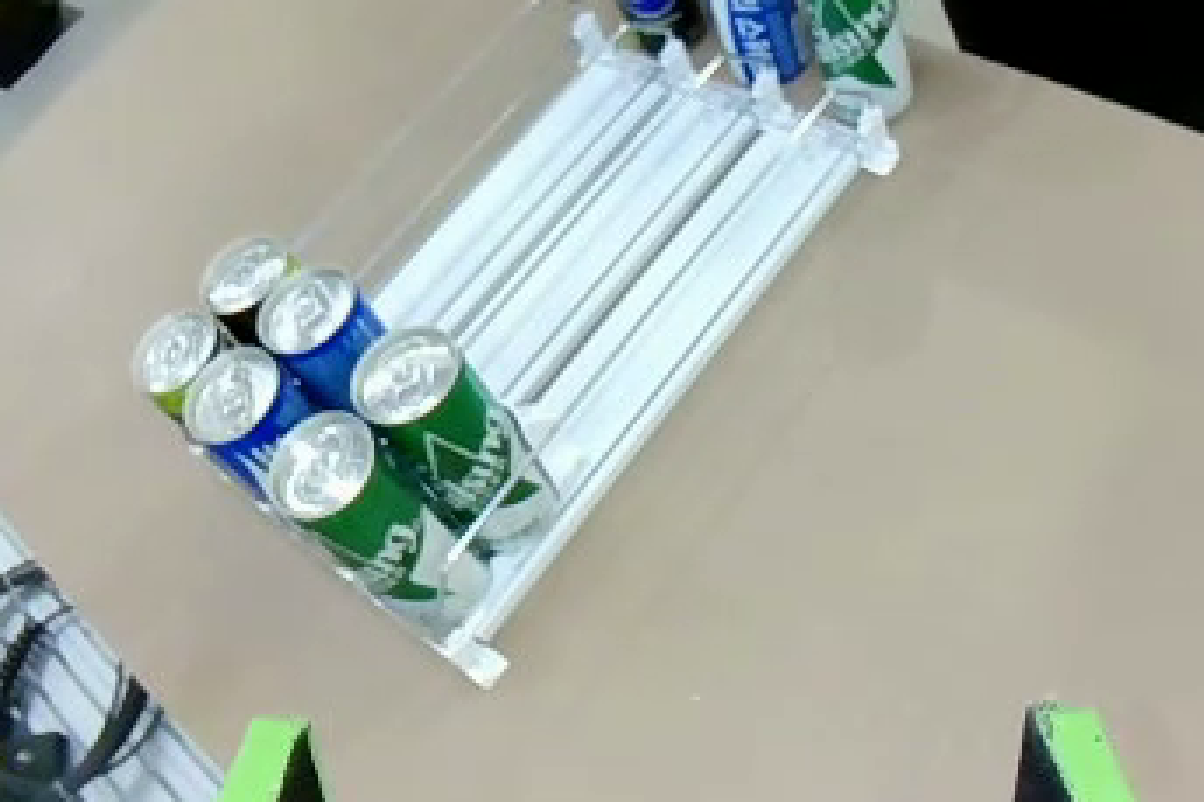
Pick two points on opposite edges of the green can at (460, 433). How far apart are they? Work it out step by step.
Actual size: about 5.1 cm
Edge pixels: (411, 472), (499, 403)
Size in the image = sqrt((499 - 411)^2 + (472 - 403)^2) = 112 px
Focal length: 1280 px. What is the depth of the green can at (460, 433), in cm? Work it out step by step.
Distance from the camera = focal length * actual size / size in the image = 1280 * 5.1 / 112 = 58.3 cm
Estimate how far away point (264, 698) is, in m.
0.635
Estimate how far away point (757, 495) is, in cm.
63.2
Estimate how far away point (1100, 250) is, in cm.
66.0
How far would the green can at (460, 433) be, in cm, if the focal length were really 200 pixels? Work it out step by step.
Distance from the camera = focal length * actual size / size in the image = 200 * 5.1 / 112 = 9.1 cm
